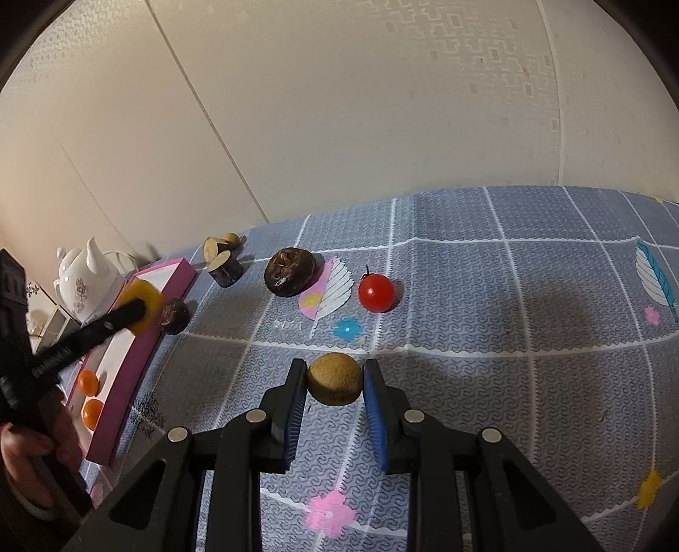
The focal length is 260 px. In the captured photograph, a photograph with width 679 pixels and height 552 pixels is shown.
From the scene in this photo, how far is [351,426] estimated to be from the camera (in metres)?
0.139

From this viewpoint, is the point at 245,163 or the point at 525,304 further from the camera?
the point at 245,163

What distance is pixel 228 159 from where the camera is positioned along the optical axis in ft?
0.930

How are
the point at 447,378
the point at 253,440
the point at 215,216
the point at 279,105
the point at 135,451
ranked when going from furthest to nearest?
1. the point at 215,216
2. the point at 279,105
3. the point at 135,451
4. the point at 447,378
5. the point at 253,440

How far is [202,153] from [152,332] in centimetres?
23.9

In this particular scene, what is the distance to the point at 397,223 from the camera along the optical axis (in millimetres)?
247

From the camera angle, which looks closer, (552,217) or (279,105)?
(552,217)

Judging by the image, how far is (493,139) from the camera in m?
0.198

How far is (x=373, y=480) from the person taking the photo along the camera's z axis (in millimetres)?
113

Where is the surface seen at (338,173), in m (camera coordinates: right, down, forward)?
(0.004, -0.141, 0.279)

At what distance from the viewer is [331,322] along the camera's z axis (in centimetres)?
19.4

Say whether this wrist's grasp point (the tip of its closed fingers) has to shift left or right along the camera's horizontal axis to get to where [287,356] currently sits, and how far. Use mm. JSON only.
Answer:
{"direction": "left", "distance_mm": 36}

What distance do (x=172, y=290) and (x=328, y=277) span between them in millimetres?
217

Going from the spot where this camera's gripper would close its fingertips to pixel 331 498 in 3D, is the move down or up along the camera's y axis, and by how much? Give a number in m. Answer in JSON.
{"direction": "down", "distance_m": 0.075}

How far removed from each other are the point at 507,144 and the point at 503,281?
16.4cm

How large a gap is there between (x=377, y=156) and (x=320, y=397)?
24.8cm

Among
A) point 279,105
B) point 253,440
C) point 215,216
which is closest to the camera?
point 253,440

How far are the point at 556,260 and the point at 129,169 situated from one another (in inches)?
22.92

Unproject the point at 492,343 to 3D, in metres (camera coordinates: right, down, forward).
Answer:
(0.098, 0.029, 0.139)

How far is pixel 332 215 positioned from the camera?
29.5 centimetres

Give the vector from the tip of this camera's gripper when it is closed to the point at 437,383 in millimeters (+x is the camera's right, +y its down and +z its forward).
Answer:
(58, 14, 8)

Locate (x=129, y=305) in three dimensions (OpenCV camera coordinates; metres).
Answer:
(-0.162, 0.007, 0.160)

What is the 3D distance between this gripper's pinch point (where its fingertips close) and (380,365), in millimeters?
40

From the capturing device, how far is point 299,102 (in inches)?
8.58

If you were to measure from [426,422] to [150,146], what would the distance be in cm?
45.0

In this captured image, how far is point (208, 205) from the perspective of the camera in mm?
349
